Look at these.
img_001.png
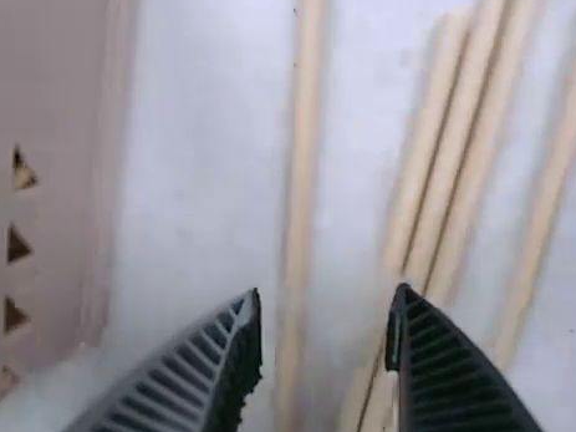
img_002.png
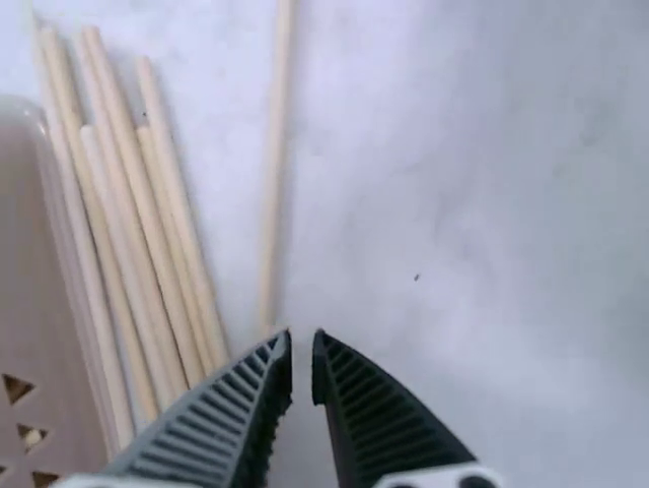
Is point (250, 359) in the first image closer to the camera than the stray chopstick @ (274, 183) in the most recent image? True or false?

True

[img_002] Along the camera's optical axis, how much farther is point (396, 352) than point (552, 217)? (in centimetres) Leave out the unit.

2.2

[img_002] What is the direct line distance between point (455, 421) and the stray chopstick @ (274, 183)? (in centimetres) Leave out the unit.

10.2

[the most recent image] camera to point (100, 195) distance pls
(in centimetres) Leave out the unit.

15.9

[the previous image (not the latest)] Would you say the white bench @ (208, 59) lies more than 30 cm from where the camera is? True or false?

False

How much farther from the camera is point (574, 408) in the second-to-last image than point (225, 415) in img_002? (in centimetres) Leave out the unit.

4.9

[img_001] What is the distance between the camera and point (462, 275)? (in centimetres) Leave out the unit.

14.3

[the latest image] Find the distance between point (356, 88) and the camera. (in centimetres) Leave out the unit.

13.5

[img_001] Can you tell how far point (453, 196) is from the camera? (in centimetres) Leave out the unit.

14.1

